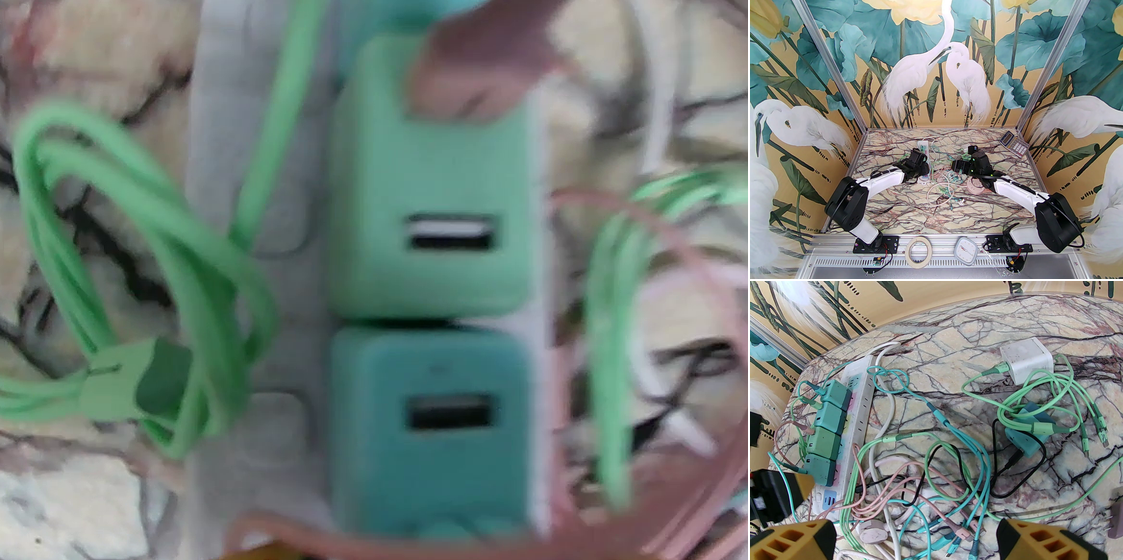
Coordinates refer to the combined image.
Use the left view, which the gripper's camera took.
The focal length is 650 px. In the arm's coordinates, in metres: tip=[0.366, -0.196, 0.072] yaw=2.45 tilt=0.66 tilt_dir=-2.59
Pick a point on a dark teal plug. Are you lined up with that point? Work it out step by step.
Dark teal plug: at (434, 426)
Where the gripper would land if it went straight down: (348, 469)
Gap right in the image ≈ 0.002 m
Gap up in the image ≈ 0.020 m
Image right, in the arm's axes = (cos(yaw), sin(yaw)) = (cos(2.45), sin(2.45)) = (-0.770, 0.638)
Image up, in the arm's axes = (-sin(yaw), cos(yaw)) = (-0.638, -0.770)
Move = gap right × image right + gap up × image up = 0.002 × (-0.770, 0.638) + 0.020 × (-0.638, -0.770) = (-0.014, -0.014) m
Target = tip + move = (0.366, -0.196) + (-0.014, -0.014) = (0.352, -0.210) m
Length of the move = √((-0.014)² + (-0.014)²) = 0.01980 m
Lined up (within 0.02 m)? 0.01980 < 0.02, so yes
